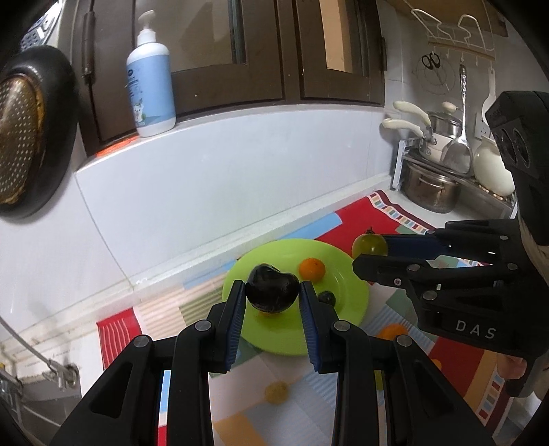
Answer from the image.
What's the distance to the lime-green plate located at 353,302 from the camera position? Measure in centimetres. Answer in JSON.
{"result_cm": 27.7}
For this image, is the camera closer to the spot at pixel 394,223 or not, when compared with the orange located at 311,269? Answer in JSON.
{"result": false}
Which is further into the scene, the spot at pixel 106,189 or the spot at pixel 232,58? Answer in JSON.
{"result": "spot at pixel 232,58"}
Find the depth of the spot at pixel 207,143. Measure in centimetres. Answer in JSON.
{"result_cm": 26.0}
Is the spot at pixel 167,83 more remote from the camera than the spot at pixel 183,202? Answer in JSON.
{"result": false}
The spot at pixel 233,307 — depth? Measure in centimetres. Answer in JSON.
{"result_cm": 9.2}
